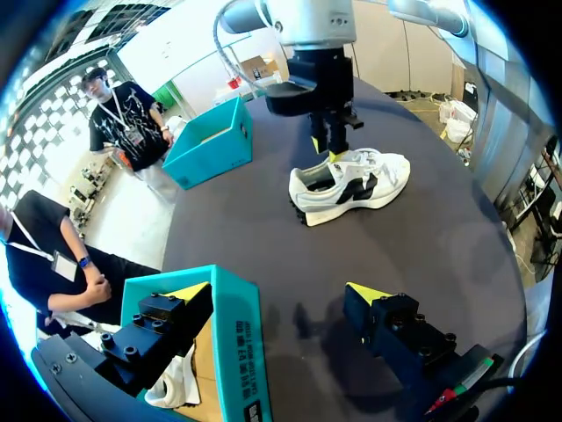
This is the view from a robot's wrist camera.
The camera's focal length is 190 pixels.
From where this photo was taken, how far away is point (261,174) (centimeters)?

I'd estimate 55 centimeters.

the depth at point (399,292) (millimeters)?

Roughly 263 millimeters from the viewpoint.

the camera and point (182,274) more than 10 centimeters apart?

yes

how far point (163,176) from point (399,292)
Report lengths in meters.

About 1.60 meters, straight-line.

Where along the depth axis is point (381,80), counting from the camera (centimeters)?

Estimated at 167 centimeters.

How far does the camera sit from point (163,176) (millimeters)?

About 1277 millimeters.

